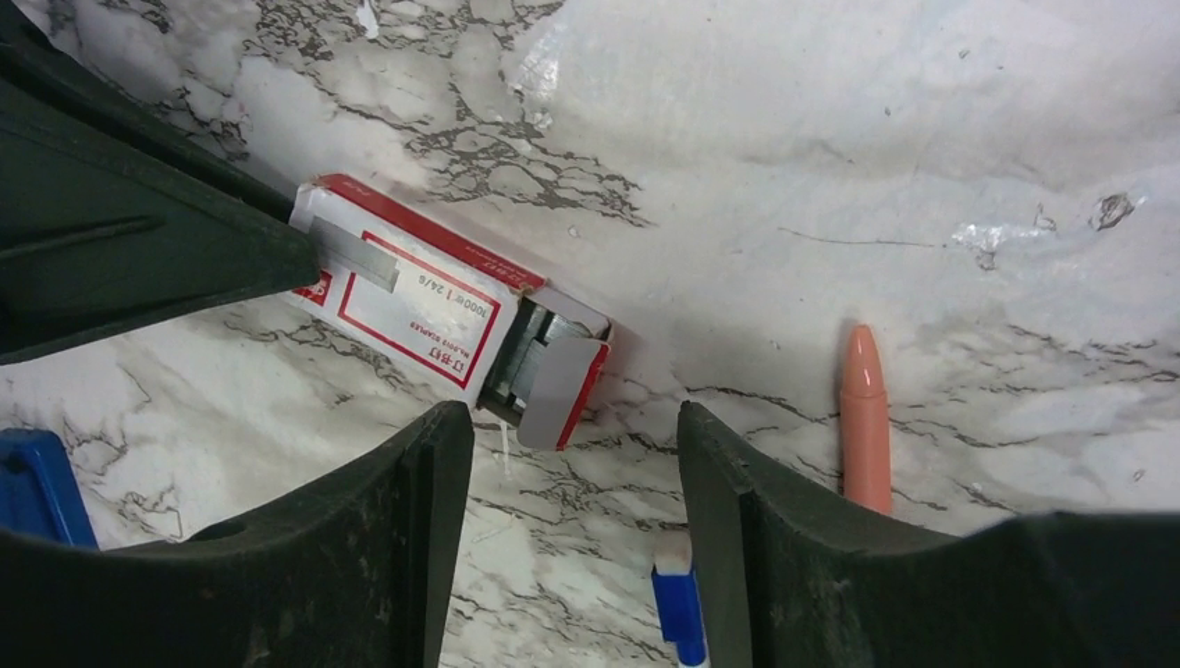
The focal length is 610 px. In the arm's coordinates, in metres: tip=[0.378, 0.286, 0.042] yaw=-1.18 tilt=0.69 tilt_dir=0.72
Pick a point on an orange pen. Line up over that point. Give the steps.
Orange pen: at (862, 388)
Going straight down, the gripper lands at: (588, 394)
Offset right in the image ~ 0.068 m
Offset up in the image ~ 0.005 m
Image right, in the arm's axes = (cos(yaw), sin(yaw)) = (cos(-1.18), sin(-1.18)) = (0.381, -0.925)
Image up, in the arm's axes = (-sin(yaw), cos(yaw)) = (0.925, 0.381)
Move = offset right * image right + offset up * image up = 0.068 * (0.381, -0.925) + 0.005 * (0.925, 0.381) = (0.031, -0.061) m
New position = tip + move = (0.378, 0.286) + (0.031, -0.061) = (0.409, 0.225) m
Length of the move = sqrt(0.031**2 + (-0.061)**2) = 0.068 m
Lined up to begin with (within 0.02 m)? 0.068 >= 0.02, so no
